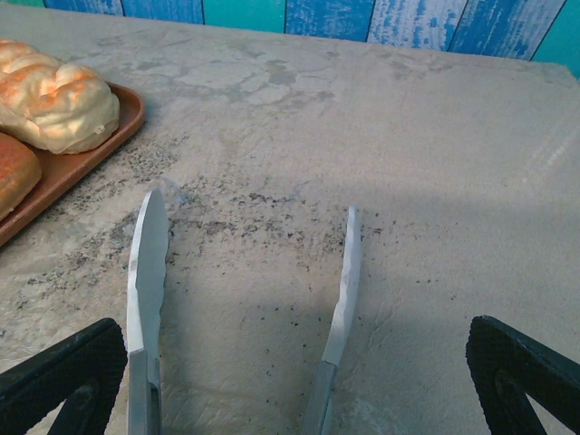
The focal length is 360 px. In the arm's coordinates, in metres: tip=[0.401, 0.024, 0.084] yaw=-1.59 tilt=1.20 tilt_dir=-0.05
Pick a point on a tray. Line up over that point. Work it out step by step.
Tray: pixel (63, 171)
Where the gripper would land: (281, 407)
Error right in the picture ≈ -0.146 m
Error up in the picture ≈ 0.132 m
Picture right, in the arm's axes = (cos(yaw), sin(yaw)) = (cos(-1.59), sin(-1.59)) = (-0.019, -1.000)
Picture up, in the arm's axes = (-sin(yaw), cos(yaw)) = (1.000, -0.019)
Move = error right × picture right + error up × picture up = -0.146 × (-0.019, -1.000) + 0.132 × (1.000, -0.019) = (0.135, 0.143) m
Goal = tip + move = (0.401, 0.024) + (0.135, 0.143) = (0.536, 0.167) m
Length of the move = √(0.135² + 0.143²) = 0.197 m
Already lined up (within 0.02 m)? 0.197 ≥ 0.02, so no
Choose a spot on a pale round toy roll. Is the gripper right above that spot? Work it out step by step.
Pale round toy roll: pixel (59, 108)
Where the gripper would land: (281, 407)
Error right in the picture ≈ -0.142 m
Error up in the picture ≈ 0.151 m
Picture right, in the arm's axes = (cos(yaw), sin(yaw)) = (cos(-1.59), sin(-1.59)) = (-0.019, -1.000)
Picture up, in the arm's axes = (-sin(yaw), cos(yaw)) = (1.000, -0.019)
Move = error right × picture right + error up × picture up = -0.142 × (-0.019, -1.000) + 0.151 × (1.000, -0.019) = (0.154, 0.139) m
Goal = tip + move = (0.401, 0.024) + (0.154, 0.139) = (0.555, 0.163) m
Length of the move = √(0.154² + 0.139²) = 0.207 m
Lined up (within 0.02 m)? 0.207 ≥ 0.02, so no
